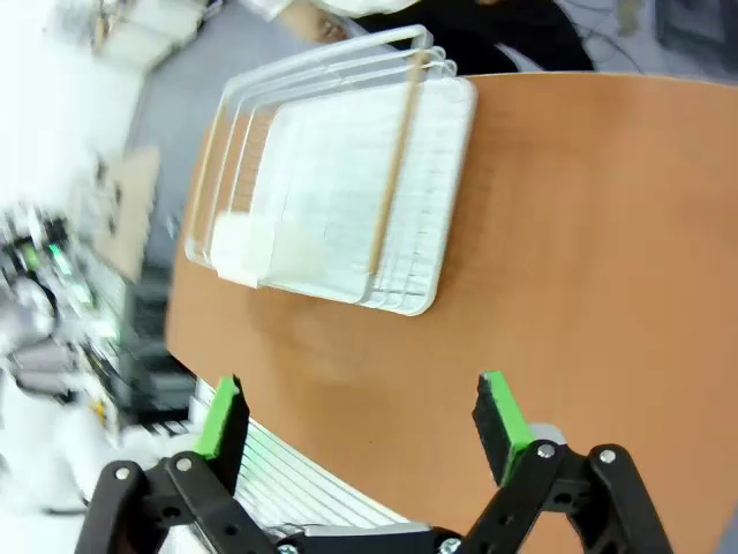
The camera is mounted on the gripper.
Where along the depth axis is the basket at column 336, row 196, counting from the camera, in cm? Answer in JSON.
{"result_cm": 64.1}

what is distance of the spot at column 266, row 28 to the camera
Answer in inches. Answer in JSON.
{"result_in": 96.4}

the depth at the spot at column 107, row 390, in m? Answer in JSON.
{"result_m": 1.737}

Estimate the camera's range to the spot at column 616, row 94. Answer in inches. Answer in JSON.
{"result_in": 14.9}

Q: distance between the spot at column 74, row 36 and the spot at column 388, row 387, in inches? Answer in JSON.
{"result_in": 192.1}

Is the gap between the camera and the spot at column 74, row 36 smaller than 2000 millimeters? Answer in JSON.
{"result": false}

